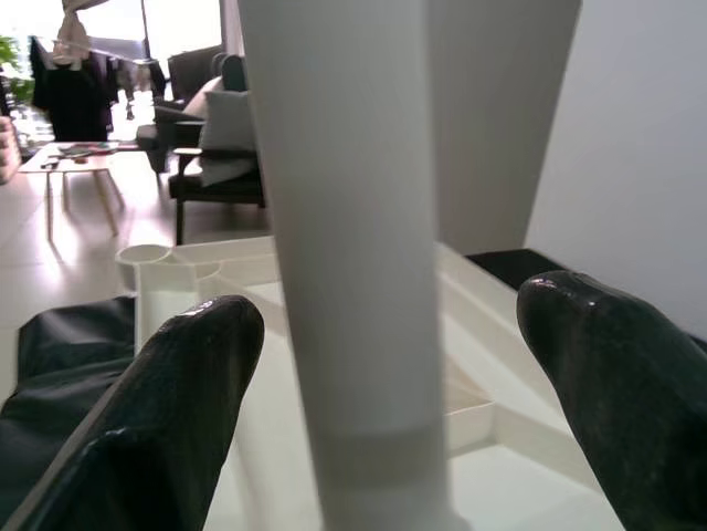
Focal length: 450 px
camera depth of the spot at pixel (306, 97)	3.1 in
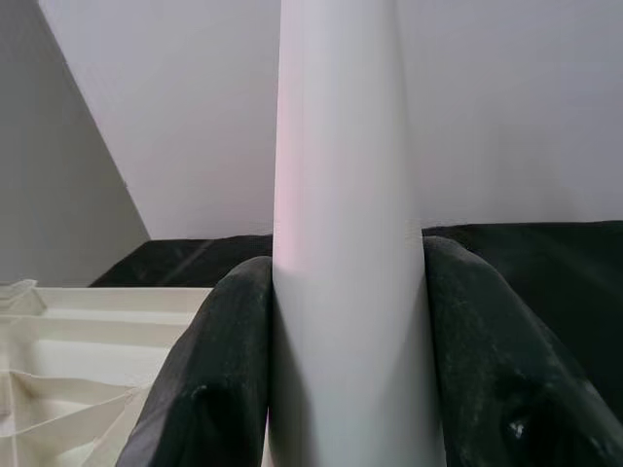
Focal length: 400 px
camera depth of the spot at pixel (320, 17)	3.4 in
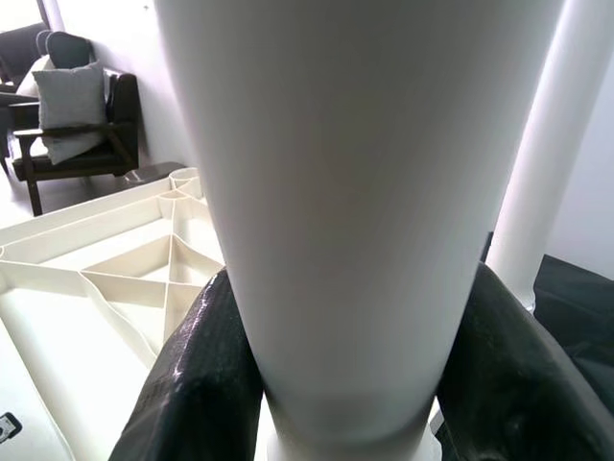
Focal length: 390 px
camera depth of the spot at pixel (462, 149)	1.9 in
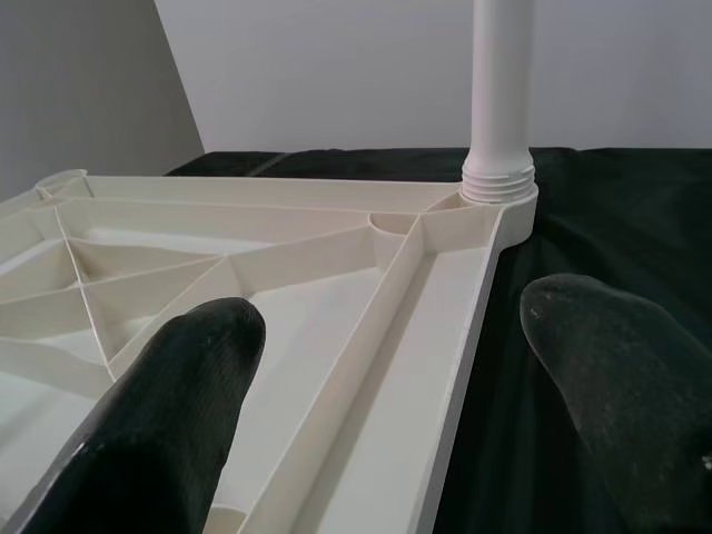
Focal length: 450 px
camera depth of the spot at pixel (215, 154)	31.2 in
